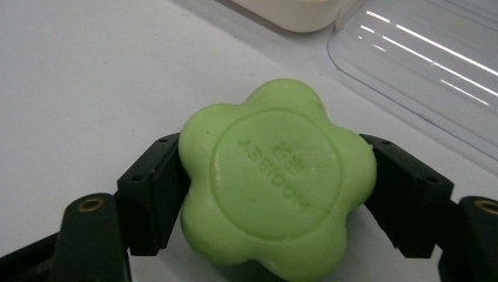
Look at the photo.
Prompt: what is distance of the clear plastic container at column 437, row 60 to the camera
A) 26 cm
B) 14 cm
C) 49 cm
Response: B) 14 cm

